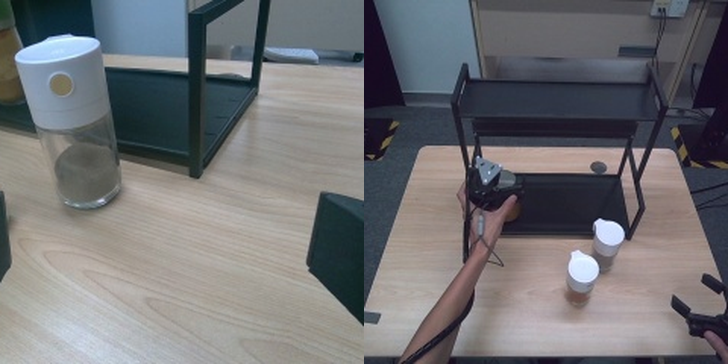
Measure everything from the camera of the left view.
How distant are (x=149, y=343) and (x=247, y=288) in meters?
0.075

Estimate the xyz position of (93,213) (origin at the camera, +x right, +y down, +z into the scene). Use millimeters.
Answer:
(-78, 27, 281)

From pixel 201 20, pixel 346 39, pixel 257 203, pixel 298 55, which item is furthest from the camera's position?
pixel 298 55

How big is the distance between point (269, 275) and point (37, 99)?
7.85 inches

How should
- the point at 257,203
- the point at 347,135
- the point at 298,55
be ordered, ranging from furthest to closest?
1. the point at 298,55
2. the point at 347,135
3. the point at 257,203

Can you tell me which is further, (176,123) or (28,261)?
(176,123)

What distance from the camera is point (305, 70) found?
0.562 m

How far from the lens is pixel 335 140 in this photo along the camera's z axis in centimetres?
38.1

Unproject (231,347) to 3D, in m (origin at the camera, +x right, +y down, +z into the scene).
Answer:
(0.027, 0.094, 0.192)

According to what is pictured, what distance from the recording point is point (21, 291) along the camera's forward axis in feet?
0.698

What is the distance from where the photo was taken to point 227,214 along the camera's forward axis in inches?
11.06

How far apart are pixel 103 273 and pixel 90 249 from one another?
0.027 meters

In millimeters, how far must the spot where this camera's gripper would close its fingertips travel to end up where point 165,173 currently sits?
222

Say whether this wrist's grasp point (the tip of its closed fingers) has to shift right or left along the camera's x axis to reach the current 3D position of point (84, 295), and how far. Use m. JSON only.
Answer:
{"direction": "left", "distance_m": 0.055}

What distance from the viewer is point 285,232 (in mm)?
268

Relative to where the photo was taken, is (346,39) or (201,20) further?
(346,39)

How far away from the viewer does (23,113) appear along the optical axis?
0.434 meters

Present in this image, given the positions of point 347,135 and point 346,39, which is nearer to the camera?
point 347,135

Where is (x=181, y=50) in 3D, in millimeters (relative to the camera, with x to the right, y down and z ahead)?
(-9, -708, 1799)

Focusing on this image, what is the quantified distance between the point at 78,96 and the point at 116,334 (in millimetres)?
155

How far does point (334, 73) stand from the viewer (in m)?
0.545

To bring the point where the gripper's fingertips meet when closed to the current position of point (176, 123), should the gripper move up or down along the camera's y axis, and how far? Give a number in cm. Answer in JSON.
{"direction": "up", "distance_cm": 7.5}

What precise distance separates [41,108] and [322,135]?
0.302 metres

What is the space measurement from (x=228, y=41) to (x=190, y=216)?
160.9 centimetres

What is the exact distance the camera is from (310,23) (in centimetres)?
152.3

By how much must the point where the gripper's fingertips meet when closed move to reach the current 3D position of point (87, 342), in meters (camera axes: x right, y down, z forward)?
(-0.047, 0.089, 0.078)

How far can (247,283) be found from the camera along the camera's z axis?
0.229 metres
